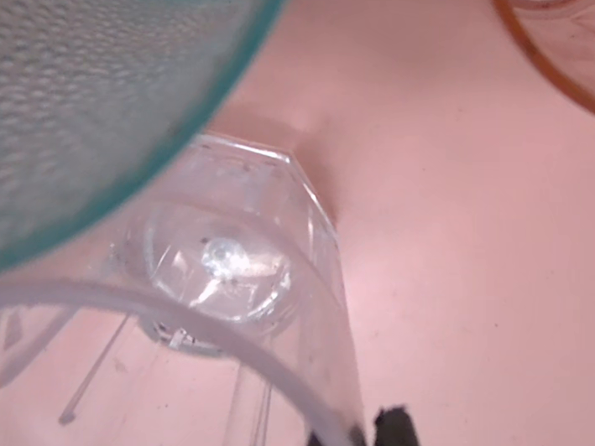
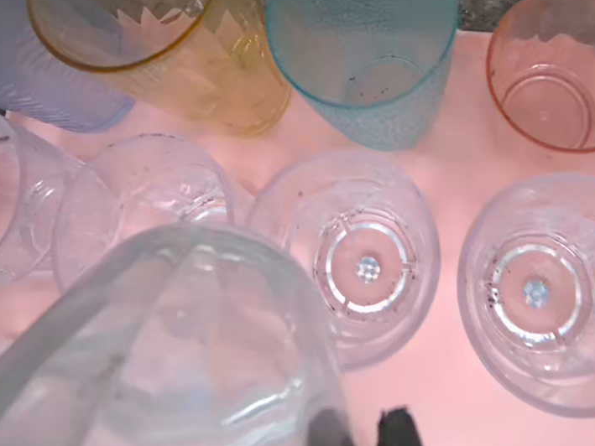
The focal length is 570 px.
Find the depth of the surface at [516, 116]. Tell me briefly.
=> Estimated at 30.1 centimeters.
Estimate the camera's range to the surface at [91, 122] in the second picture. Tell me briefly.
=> Maybe 35.8 centimeters.
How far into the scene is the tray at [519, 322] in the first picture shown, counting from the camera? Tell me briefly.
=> 17.5 centimeters.
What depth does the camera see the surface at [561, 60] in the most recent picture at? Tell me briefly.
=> Estimated at 29.2 centimeters.
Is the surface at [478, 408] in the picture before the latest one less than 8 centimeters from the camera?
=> no
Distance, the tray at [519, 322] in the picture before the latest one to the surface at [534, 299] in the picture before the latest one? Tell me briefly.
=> The distance is about 0.8 centimeters.
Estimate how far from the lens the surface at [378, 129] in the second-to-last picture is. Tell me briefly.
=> I'd estimate 15.4 centimeters.
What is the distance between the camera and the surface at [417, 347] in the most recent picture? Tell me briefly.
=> The camera is 30.8 centimeters from the surface at [417, 347] in the most recent picture.
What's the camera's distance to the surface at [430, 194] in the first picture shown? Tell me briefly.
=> 16.0 centimeters from the camera.
